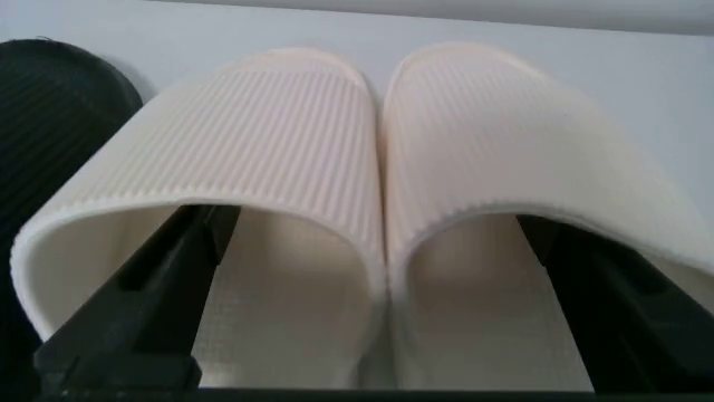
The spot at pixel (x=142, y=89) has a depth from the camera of 18.6 cm.
